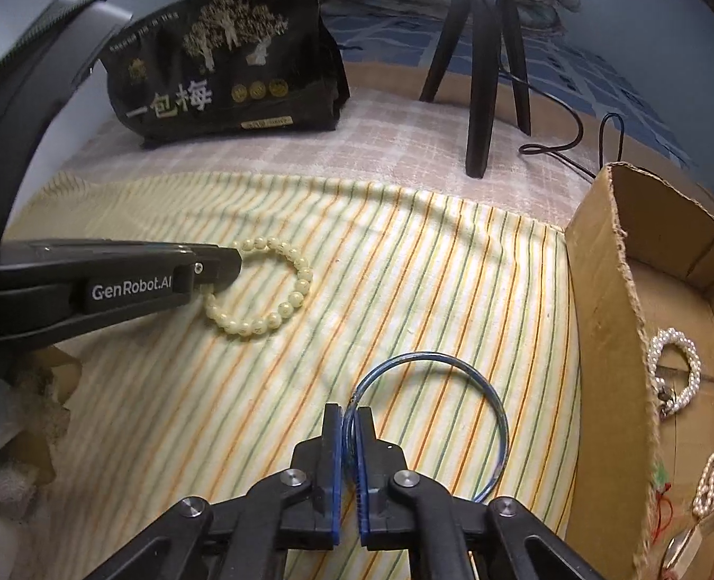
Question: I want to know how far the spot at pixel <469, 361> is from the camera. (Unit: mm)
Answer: 137 mm

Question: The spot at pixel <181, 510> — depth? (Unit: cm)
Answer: 5.4 cm

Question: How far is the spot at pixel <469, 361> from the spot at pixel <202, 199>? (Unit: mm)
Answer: 199 mm

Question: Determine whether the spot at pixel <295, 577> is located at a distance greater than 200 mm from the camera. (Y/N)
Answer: N

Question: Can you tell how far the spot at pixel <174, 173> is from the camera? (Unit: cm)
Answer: 23.3 cm

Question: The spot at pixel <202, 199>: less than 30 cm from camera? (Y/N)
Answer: Y

